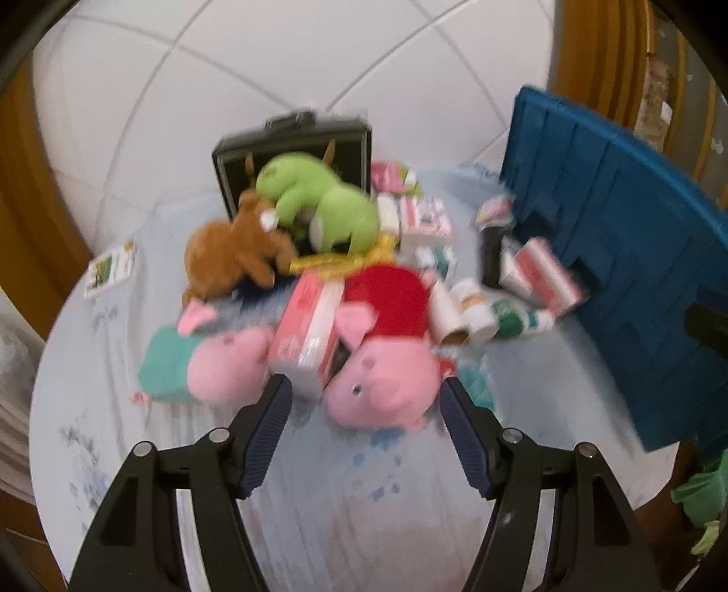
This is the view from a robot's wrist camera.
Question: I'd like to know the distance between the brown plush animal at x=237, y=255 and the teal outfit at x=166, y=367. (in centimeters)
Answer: 17.7

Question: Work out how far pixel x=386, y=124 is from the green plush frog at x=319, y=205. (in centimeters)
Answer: 42.9

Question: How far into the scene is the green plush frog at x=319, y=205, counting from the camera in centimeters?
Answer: 34.5

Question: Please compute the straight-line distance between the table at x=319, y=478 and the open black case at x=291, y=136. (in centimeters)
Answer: 48.2

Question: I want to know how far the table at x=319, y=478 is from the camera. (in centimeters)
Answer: 24.1

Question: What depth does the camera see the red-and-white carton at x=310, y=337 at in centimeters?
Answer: 25.6

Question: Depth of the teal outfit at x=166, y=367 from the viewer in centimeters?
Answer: 23.6

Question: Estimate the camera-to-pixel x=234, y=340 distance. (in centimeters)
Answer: 24.6

